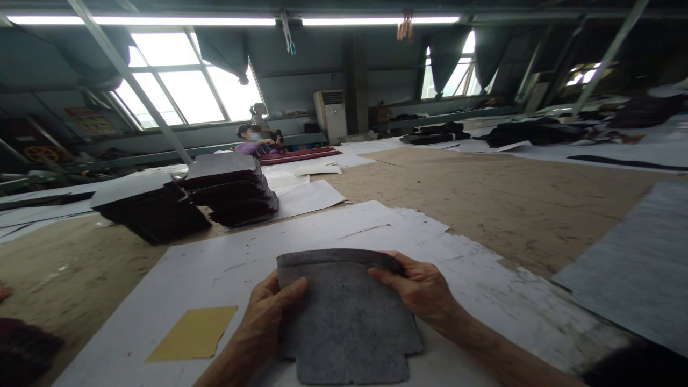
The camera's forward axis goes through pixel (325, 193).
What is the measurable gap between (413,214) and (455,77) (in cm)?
679.4

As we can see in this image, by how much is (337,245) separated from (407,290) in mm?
201

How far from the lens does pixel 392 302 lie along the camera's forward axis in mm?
214

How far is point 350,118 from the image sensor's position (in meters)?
3.839

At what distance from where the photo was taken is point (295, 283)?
0.218 m

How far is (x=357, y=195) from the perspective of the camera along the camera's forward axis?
23.48 inches

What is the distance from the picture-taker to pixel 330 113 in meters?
3.888

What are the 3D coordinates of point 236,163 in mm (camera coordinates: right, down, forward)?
(-238, -106, 460)

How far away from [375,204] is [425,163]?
1.668 feet

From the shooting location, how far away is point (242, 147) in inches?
57.74

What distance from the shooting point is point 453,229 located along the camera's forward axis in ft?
1.213

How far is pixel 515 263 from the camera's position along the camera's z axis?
276 millimetres

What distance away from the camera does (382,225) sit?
1.370 ft

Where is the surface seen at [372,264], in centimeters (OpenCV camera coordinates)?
(5.9, 11.9, 21.7)

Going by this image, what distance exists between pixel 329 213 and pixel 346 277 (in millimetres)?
288

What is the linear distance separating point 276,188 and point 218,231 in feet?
1.099

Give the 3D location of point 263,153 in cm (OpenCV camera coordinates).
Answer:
(-64.2, -55.4, 177.7)
